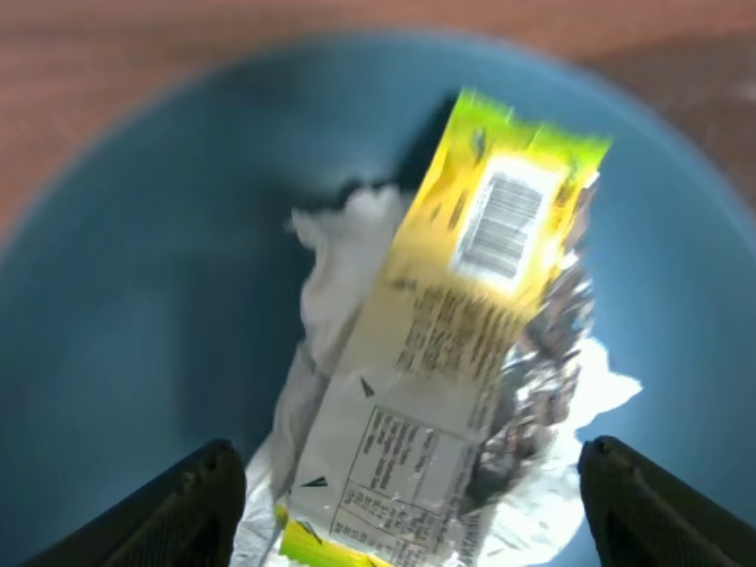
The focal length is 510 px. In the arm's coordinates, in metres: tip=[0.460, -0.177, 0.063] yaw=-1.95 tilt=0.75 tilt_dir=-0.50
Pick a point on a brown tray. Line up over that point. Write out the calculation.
Brown tray: at (753, 93)
Spot straight below the gripper: (394, 461)
Error right in the picture ≈ 0.147 m
Error up in the picture ≈ 0.141 m
Picture right, in the arm's axes = (cos(yaw), sin(yaw)) = (cos(-1.95), sin(-1.95)) = (-0.370, -0.929)
Picture up, in the arm's axes = (-sin(yaw), cos(yaw)) = (0.929, -0.370)
Move = error right × picture right + error up × picture up = 0.147 × (-0.370, -0.929) + 0.141 × (0.929, -0.370) = (0.077, -0.189) m
Goal = tip + move = (0.460, -0.177) + (0.077, -0.189) = (0.537, -0.366) m
Distance to move = √(0.077² + (-0.189)²) = 0.204 m
Lined up before the move (within 0.02 m)? 0.204 ≥ 0.02, so no
